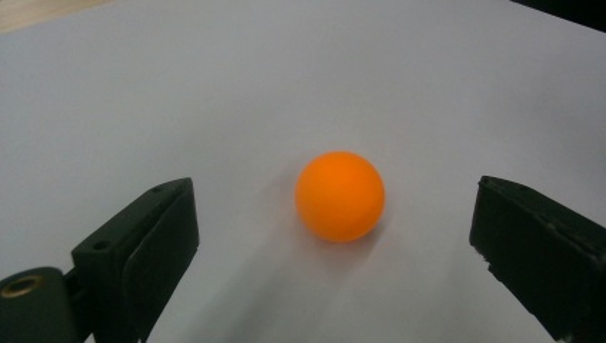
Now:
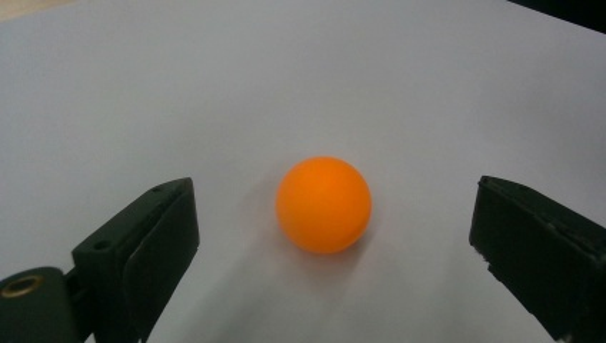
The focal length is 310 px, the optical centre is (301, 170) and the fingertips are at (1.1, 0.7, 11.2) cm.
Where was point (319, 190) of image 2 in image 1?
[336, 182]
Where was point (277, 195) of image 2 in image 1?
[297, 187]
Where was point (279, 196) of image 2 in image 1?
[298, 188]
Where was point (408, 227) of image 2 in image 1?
[417, 220]
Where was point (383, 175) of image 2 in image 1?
[395, 170]
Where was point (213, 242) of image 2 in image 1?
[230, 234]
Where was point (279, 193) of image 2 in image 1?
[298, 186]
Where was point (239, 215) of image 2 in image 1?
[256, 208]
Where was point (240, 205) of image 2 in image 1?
[257, 198]
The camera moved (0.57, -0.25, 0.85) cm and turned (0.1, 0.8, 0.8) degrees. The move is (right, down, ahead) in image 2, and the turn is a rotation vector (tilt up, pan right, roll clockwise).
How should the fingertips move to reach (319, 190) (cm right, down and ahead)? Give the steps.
Match in image 1: (336, 182)
Lens distortion: small
With the camera's turn undone = (336, 182) rotated by (-0.1, -0.8, -0.8) degrees = (332, 182)
Parallax in x = 332 - 319 = 13 px
Pixels from centre = 332 - 301 = 31 px
Depth = (focal length × move right - pixels from centre × move ahead) / parallax = (310 × 0.57 - 31 × 0.85) / 13 = (176.7 - 26.35) / 13 = 150.35 / 13 = 11.6 cm
Right of the camera = (x - centre x) × depth / focal length = (319 - 301) × 11.6 / 310 = 0.7 cm
Down from the camera = (y - centre y) × depth / focal length = (190 - 170) × 11.6 / 310 = 0.7 cm
From the fingertips = (right, down, depth) - fingertips = (0.7, 0.7, 11.6) - (1.1, 0.7, 11.2) = (-0.4, 0.0, 0.4) cm
Between the fingers? yes
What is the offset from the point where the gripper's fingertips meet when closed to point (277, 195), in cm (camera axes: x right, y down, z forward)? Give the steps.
Match in image 1: (297, 187)
Lens distortion: small
With the camera's turn undone = (297, 187) rotated by (-0.1, -0.8, -0.8) degrees = (293, 188)
Parallax in x = 293 - 277 = 16 px
Pixels from centre = 293 - 301 = -8 px
Depth = (focal length × move right - pixels from centre × move ahead) / parallax = (310 × 0.57 - (-8) × 0.85) / 16 = (176.7 - (-6.8)) / 16 = 183.5 / 16 = 11.5 cm
Right of the camera = (x - centre x) × depth / focal length = (277 - 301) × 11.5 / 310 = -0.9 cm
Down from the camera = (y - centre y) × depth / focal length = (195 - 170) × 11.5 / 310 = 0.9 cm
From the fingertips = (right, down, depth) - fingertips = (-0.9, 0.9, 11.5) - (1.1, 0.7, 11.2) = (-2.0, 0.2, 0.3) cm
Between the fingers? yes
